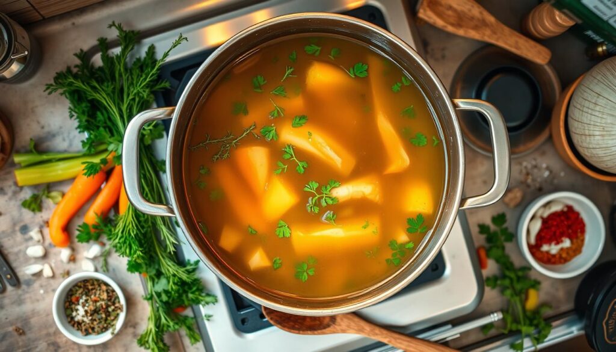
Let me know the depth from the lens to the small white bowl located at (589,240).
80.2 centimetres
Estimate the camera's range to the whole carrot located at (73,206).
77.3 centimetres
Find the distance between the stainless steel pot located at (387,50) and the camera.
67.9 centimetres
